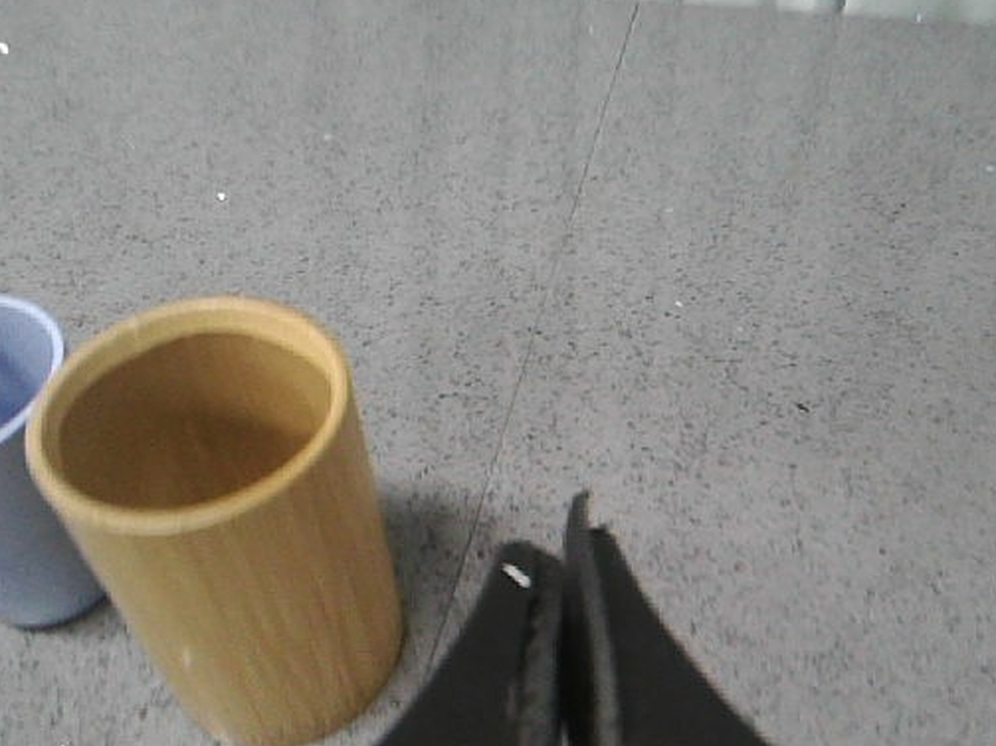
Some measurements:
From this photo, how wide is the bamboo cylinder?
[1] 37 millimetres
[2] 77 millimetres
[3] 160 millimetres
[4] 329 millimetres
Answer: 2
Estimate the physical length of the bamboo cylinder from the picture.
[1] 144 millimetres
[2] 68 millimetres
[3] 32 millimetres
[4] 15 millimetres
Answer: 1
How far off is the bamboo cylinder from whoever took this picture?
[1] 644 millimetres
[2] 311 millimetres
Answer: 2
